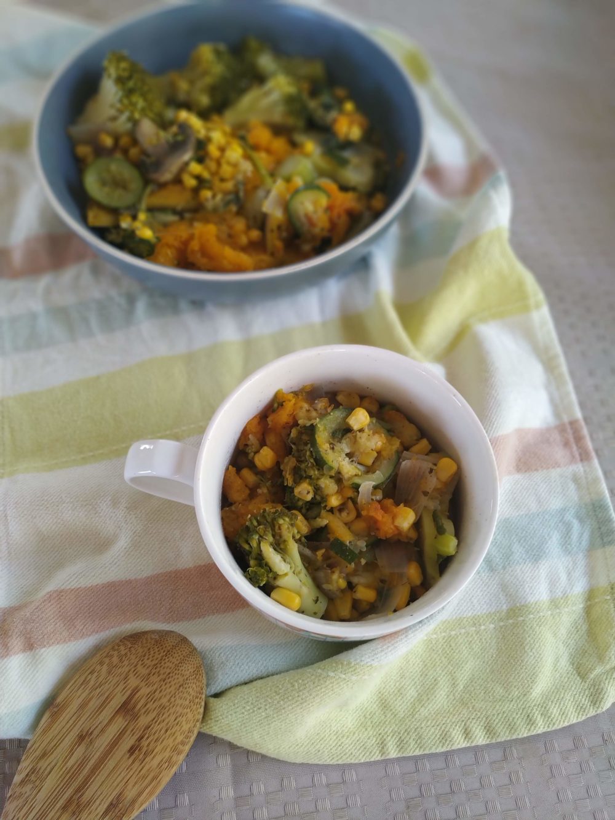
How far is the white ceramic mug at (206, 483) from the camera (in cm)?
29.3
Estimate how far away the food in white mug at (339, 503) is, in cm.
29.6
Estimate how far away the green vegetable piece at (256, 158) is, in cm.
41.1
